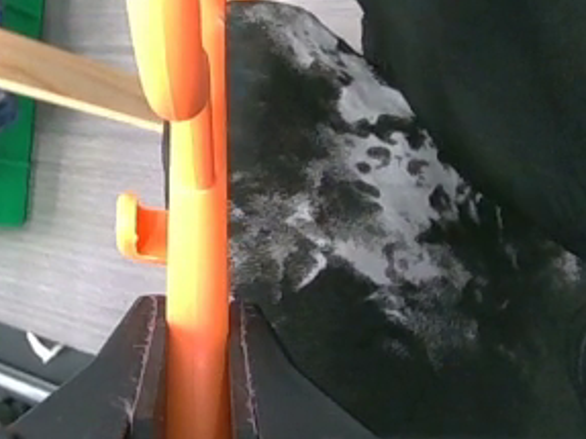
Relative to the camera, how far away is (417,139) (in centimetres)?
27.6

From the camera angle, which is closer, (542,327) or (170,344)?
(170,344)

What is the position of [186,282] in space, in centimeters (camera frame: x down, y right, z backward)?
(1.0, -1.7, -12.4)

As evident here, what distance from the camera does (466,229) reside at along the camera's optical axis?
270mm

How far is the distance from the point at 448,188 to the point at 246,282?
0.304 feet

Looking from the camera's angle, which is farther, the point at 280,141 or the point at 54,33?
the point at 54,33

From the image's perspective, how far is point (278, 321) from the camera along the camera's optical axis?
21.2cm

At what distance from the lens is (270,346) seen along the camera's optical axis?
0.381 feet

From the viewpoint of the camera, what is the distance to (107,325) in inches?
23.07

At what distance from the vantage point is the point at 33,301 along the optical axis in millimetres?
630

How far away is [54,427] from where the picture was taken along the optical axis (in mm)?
83

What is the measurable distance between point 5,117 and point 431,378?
430 millimetres

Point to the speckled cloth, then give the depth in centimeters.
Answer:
(419, 248), 25.3 centimeters

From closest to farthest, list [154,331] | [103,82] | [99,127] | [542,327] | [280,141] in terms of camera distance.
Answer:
[154,331] < [280,141] < [542,327] < [103,82] < [99,127]

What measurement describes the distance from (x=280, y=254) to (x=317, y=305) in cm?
1.7

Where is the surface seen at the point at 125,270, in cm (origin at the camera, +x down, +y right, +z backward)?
(3.8, -12.4, -58.1)

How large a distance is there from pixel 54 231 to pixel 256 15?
41.7cm

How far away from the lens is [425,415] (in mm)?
225
